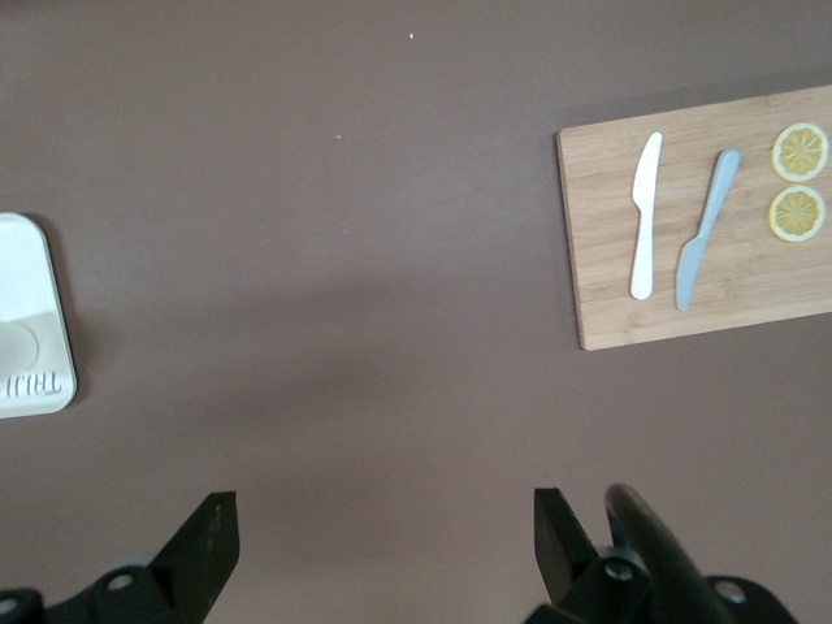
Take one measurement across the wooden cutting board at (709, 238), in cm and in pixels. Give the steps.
Physical span ≈ 23.8 cm
Edge pixels: (689, 108), (724, 327)
Span in pixels = √((724 - 689)² + (327 - 108)²) = 222 px
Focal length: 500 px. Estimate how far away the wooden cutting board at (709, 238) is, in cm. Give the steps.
Depth = focal length · physical span / span in pixels = 500 · 23.8 / 222 = 53.6 cm
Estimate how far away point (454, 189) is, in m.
0.541
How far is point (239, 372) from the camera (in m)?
0.567
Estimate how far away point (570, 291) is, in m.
0.559
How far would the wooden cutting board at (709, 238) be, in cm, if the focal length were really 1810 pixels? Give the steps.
Depth = focal length · physical span / span in pixels = 1810 · 23.8 / 222 = 194.0 cm
